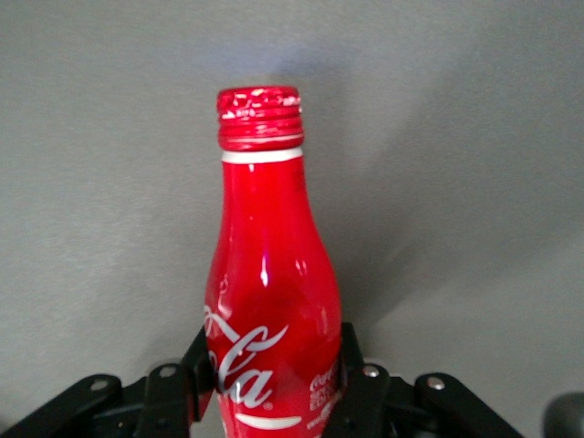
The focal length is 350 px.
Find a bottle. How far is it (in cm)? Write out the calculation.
Location: (272, 303)
Edge pixels: (213, 261), (328, 261)
Apparent size = 328 − 213 = 115 px
Real size ≈ 3.8 cm
Distance = focal length × real size ÷ apparent size = 350 × 3.8 ÷ 115 = 11.6 cm
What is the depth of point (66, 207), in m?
0.15
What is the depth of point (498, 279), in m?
0.16
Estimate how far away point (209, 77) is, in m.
0.14
